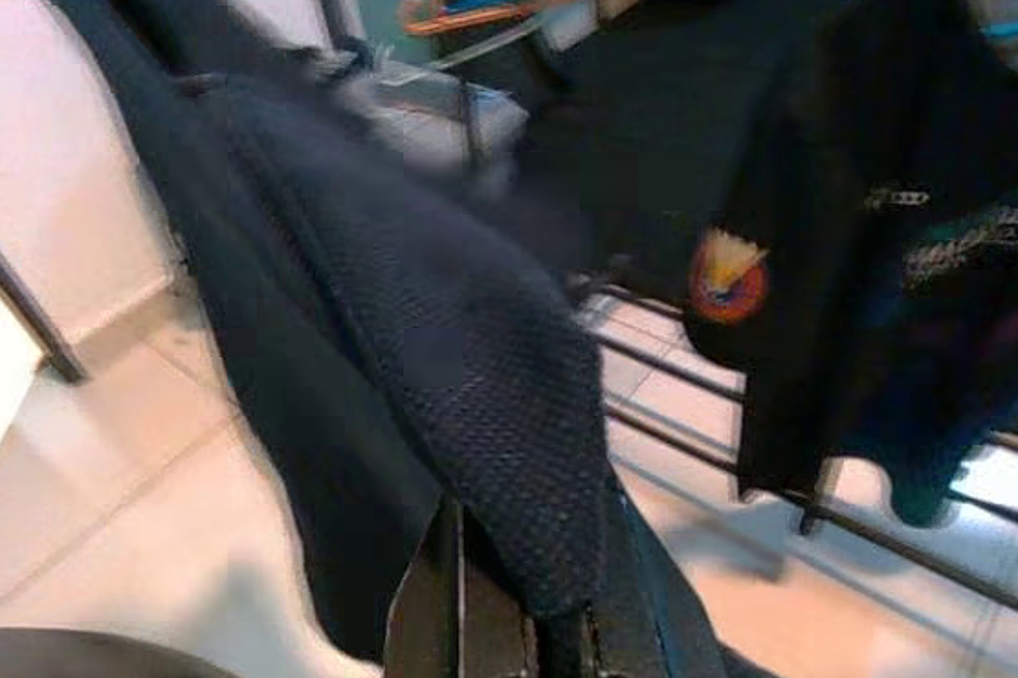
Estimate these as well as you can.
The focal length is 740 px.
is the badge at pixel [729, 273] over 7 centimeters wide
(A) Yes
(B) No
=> B
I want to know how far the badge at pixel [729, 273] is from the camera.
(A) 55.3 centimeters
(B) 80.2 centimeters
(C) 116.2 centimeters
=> A
